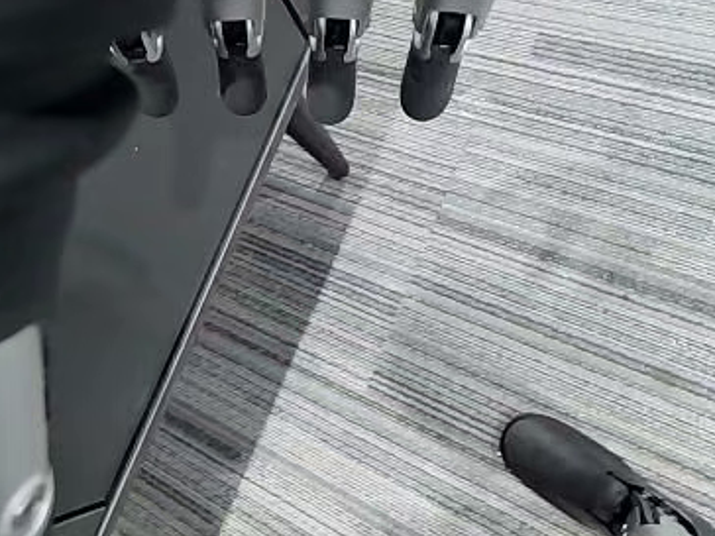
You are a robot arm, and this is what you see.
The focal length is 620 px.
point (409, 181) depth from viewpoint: 0.684 m
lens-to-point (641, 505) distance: 0.539 m
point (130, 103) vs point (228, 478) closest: point (130, 103)
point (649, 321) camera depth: 0.609 m
